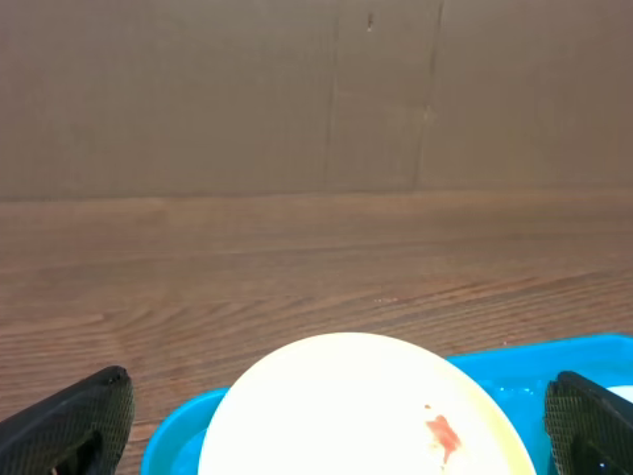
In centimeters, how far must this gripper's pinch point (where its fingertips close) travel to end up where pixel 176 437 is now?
21.3

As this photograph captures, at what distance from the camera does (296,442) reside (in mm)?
261

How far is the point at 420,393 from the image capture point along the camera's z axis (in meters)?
0.29

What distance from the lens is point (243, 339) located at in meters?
0.36

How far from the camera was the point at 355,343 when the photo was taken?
0.31 m

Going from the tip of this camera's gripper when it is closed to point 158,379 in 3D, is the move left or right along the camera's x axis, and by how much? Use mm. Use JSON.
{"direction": "left", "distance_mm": 120}

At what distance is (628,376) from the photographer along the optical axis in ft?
1.09

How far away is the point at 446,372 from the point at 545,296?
210mm

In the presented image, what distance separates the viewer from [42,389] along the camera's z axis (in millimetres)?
309

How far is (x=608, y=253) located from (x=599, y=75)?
12.50 inches

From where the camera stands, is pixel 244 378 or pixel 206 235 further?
pixel 206 235

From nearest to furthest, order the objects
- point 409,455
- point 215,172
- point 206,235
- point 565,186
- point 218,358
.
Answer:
1. point 409,455
2. point 218,358
3. point 206,235
4. point 215,172
5. point 565,186

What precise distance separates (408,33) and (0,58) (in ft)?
1.62

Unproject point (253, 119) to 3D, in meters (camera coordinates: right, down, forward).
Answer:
(-0.084, -0.160, 0.588)

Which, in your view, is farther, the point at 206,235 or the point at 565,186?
the point at 565,186

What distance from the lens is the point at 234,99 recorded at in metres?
0.57

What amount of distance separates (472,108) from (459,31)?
0.11 meters

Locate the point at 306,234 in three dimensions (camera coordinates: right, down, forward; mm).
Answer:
(-12, -4, 532)

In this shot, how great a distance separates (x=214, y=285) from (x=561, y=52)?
23.89 inches

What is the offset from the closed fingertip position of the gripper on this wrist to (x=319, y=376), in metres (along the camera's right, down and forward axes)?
(-0.002, 0.063, 0.203)

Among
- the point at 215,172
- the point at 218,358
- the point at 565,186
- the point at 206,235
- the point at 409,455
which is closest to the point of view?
the point at 409,455

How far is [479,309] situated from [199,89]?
0.43 meters

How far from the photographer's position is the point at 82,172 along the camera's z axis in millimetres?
578

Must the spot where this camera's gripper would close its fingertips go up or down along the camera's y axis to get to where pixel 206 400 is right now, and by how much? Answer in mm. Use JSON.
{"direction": "down", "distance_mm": 73}

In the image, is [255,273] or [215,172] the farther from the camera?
[215,172]

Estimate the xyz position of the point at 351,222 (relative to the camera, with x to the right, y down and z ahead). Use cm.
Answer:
(4.7, -2.0, 56.8)

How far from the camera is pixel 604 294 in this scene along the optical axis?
1.449ft
